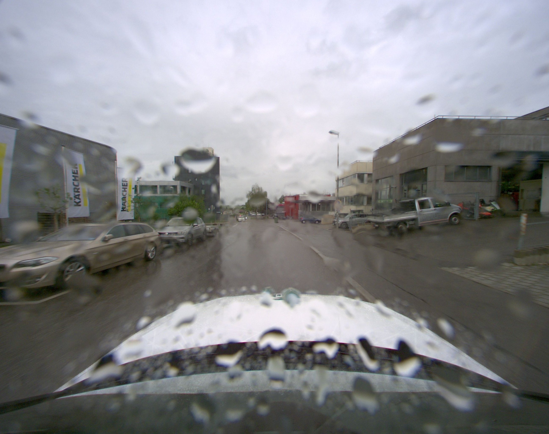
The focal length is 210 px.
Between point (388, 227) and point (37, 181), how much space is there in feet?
79.7

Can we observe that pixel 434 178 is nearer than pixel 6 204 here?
No

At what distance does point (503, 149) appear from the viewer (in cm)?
1598

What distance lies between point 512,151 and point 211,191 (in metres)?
66.6

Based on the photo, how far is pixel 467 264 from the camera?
5869 millimetres

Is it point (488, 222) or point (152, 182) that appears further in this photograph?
point (152, 182)

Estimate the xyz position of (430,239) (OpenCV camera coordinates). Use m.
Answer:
(7.22, 1.09, 9.76)

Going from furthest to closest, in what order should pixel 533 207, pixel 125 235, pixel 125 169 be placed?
pixel 533 207 → pixel 125 169 → pixel 125 235

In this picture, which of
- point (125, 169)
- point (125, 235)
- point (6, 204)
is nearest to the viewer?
point (125, 235)

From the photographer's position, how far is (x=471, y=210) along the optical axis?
14.3m

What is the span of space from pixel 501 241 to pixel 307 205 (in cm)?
4886

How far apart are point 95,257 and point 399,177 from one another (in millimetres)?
23076

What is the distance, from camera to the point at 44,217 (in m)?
13.6

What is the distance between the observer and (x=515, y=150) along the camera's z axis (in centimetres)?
1523

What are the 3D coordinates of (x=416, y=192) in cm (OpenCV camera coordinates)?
(1637, -269, 2439)

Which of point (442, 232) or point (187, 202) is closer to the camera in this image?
point (442, 232)

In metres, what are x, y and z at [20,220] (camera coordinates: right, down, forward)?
(-16.71, 0.30, 13.33)

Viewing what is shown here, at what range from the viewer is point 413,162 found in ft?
60.6

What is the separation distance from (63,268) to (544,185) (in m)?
29.1

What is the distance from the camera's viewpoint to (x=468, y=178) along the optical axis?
1620 cm

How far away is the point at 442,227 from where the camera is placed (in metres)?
12.3

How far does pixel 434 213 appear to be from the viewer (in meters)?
12.5

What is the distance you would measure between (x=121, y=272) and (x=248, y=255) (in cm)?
401
